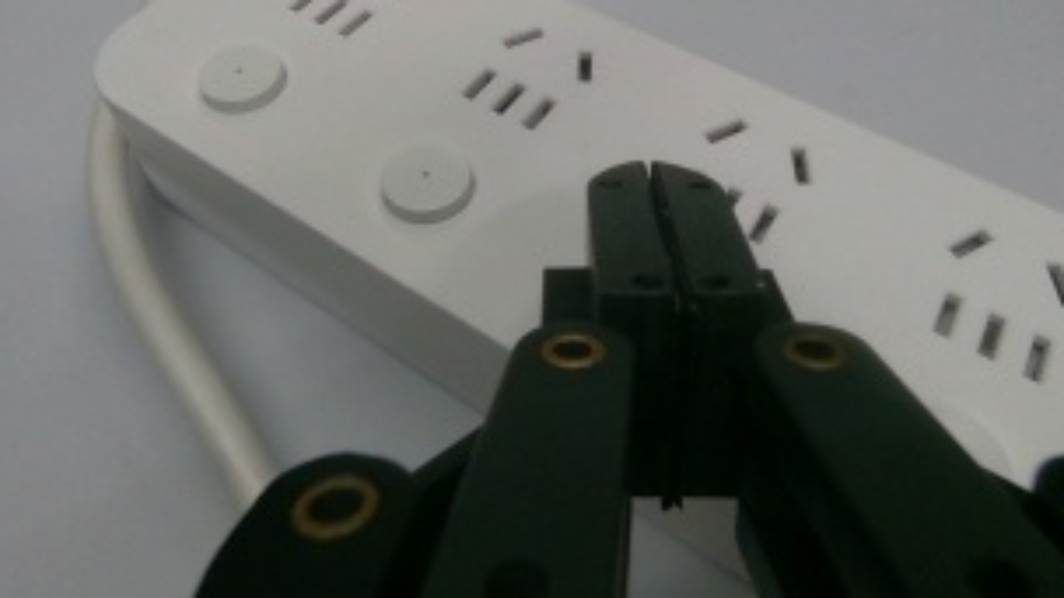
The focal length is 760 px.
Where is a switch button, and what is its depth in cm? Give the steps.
Position in the image: (425, 187)
Opposite edges: (379, 183), (474, 183)
Size in the image = 474 − 379 = 95 px
Actual size ≈ 1.5 cm
Depth = focal length × actual size / size in the image = 760 × 1.5 / 95 = 12.0 cm
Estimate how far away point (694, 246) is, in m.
0.083
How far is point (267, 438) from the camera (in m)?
0.127
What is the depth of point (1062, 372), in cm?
10.4
